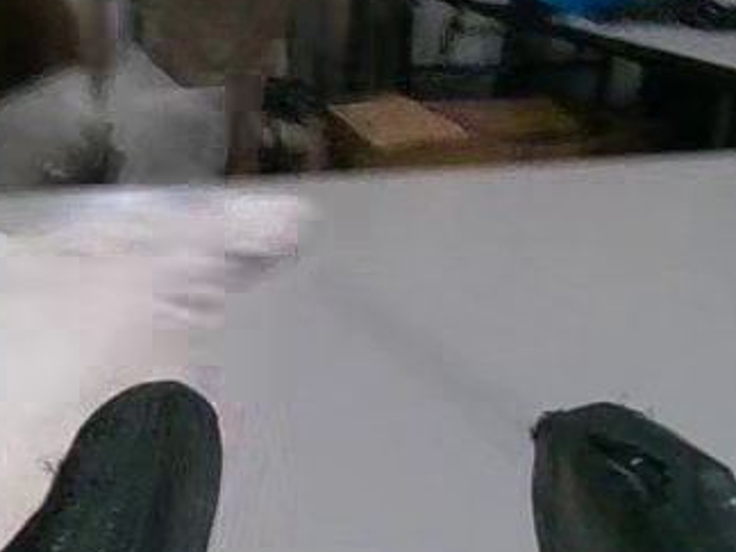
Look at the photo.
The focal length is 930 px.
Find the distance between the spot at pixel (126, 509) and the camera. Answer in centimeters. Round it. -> Approx. 7cm
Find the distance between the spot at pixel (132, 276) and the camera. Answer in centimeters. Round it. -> Approx. 42cm
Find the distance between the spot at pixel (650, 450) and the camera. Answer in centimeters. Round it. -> Approx. 8cm
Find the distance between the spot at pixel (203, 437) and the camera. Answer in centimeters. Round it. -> Approx. 9cm
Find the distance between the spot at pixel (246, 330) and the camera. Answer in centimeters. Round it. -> Approx. 41cm
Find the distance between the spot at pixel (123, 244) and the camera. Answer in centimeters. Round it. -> Approx. 48cm
